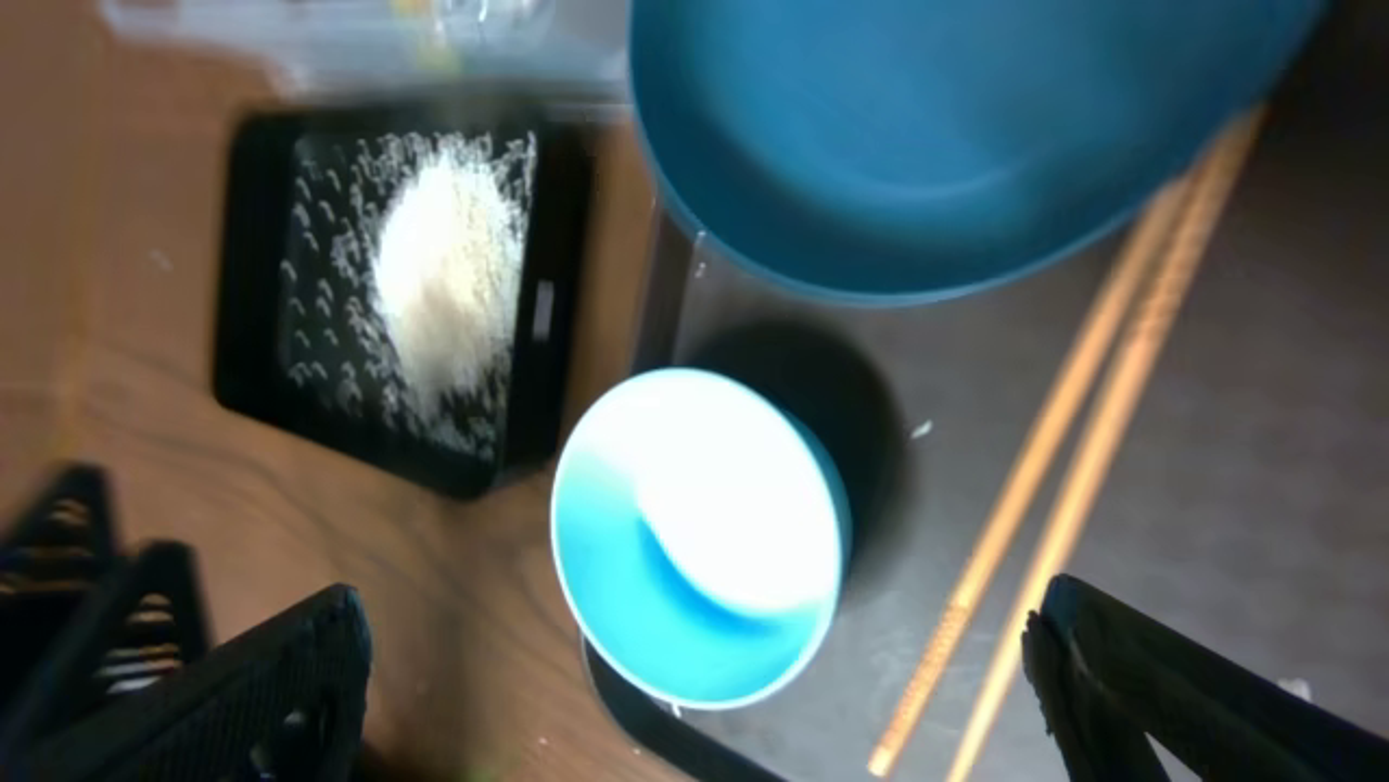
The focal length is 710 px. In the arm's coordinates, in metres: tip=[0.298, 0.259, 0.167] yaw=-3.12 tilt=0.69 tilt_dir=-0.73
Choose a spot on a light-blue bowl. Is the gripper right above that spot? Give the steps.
Light-blue bowl: at (697, 502)
Going straight down, the gripper lands at: (952, 496)
Error right in the picture ≈ -0.103 m
Error up in the picture ≈ -0.010 m
Picture right, in the arm's axes = (cos(yaw), sin(yaw)) = (cos(-3.12), sin(-3.12)) = (-1.000, -0.022)
Picture up, in the arm's axes = (-sin(yaw), cos(yaw)) = (0.022, -1.000)
Move = error right * picture right + error up * picture up = -0.103 * (-1.000, -0.022) + (-0.010) * (0.022, -1.000) = (0.103, 0.012) m
Target = tip + move = (0.298, 0.259) + (0.103, 0.012) = (0.401, 0.271) m
Distance to move = sqrt(0.103^2 + 0.012^2) = 0.104 m
Lined up (within 0.02 m)? 0.104 >= 0.02, so no
